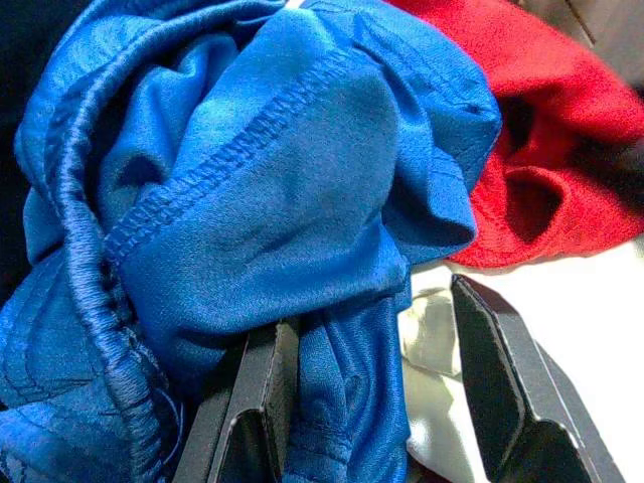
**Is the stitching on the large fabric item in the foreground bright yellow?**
No, the stitching on that fabric item is blue.

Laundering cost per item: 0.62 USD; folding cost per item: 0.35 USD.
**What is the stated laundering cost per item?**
0.62 USD per item.

**i need the depth for pixel x=334, y=390
Measure in metres. Round it.**
0.09

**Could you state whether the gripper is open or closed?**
The gripper is open, with its two fingers visibly apart.

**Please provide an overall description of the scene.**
A crumpled, shiny blue fabric item with visible seams fills much of the view, with a red piece of fabric behind it at the upper right. Two dark gripper fingers extend from the bottom edge, and a bright white surface is visible at the right.

